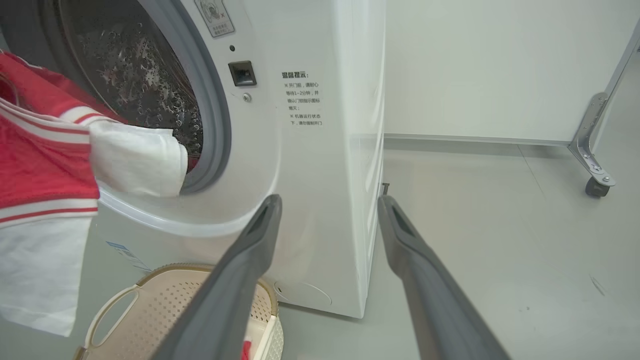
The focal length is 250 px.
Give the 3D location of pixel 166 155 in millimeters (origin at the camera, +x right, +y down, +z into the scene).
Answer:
(-149, -23, 241)

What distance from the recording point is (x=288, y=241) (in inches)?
13.24

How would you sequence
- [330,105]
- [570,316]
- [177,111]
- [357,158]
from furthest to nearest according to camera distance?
[177,111], [570,316], [357,158], [330,105]

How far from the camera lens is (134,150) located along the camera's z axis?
22.6 centimetres

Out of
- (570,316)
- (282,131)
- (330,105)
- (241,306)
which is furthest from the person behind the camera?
(570,316)

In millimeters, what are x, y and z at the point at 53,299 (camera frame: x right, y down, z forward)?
(-225, 103, 197)

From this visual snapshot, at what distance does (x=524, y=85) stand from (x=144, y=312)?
3.379ft

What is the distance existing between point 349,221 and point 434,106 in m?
0.647

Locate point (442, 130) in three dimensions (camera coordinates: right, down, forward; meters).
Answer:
(0.412, -0.161, 0.808)

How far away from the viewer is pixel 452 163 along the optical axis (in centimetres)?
81.4

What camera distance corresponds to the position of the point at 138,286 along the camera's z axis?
0.429 metres

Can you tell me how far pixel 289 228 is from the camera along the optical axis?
0.316 metres

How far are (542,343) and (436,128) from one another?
24.03 inches

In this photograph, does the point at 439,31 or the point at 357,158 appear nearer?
the point at 357,158

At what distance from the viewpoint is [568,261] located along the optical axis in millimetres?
501

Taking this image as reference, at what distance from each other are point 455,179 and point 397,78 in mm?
356

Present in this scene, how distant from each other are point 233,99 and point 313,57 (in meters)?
0.099

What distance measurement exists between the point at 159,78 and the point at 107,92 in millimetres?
186

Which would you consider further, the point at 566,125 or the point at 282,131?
the point at 566,125

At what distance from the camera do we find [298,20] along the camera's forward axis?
163 millimetres

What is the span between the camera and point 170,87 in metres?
0.589

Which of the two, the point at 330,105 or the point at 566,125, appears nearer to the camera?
the point at 330,105

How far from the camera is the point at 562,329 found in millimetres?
407
